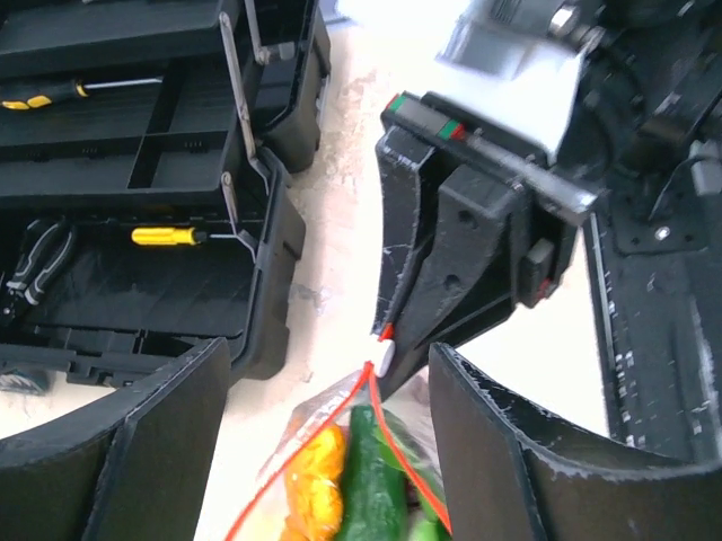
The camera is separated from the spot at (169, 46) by 0.388 m.
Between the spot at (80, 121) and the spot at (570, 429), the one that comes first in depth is the spot at (570, 429).
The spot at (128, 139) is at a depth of 0.419 m.
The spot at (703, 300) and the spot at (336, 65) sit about 0.451 m from each other.
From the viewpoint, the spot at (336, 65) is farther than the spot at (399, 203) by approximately 0.408 m.
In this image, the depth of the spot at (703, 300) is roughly 0.397 m.
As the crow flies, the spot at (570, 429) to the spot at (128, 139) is 0.436 m.
